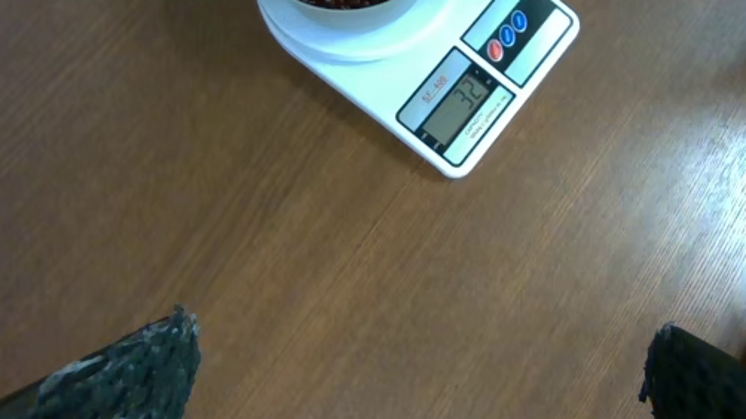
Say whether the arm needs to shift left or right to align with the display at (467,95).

right

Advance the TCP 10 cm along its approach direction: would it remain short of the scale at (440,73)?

yes

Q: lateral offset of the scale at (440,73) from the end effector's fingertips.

0.7 cm right

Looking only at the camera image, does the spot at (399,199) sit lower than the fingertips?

no

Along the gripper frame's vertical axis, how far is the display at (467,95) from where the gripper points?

2.4 cm down

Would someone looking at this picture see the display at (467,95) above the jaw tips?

yes

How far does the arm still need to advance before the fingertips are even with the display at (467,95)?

25.3 cm

